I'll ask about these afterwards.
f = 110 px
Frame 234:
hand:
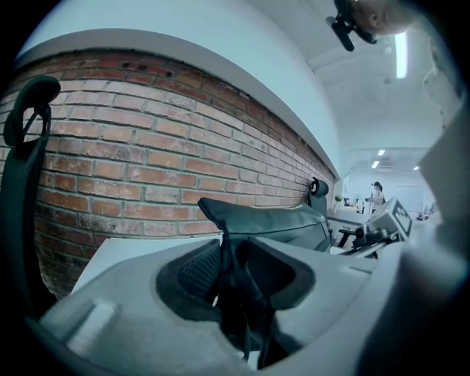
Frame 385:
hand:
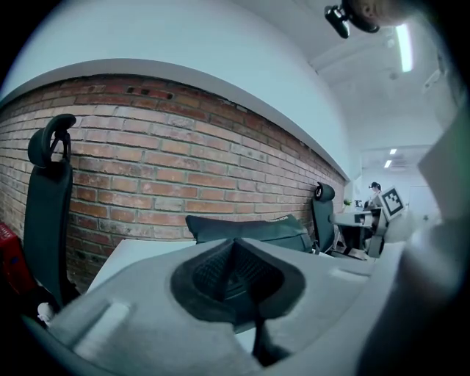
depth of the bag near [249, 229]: 21.3 cm
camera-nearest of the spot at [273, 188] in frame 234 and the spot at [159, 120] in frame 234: The spot at [159, 120] in frame 234
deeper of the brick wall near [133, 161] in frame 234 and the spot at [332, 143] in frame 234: The spot at [332, 143] in frame 234
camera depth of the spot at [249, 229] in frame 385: 21.0 cm
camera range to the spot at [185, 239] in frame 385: 43.0 cm
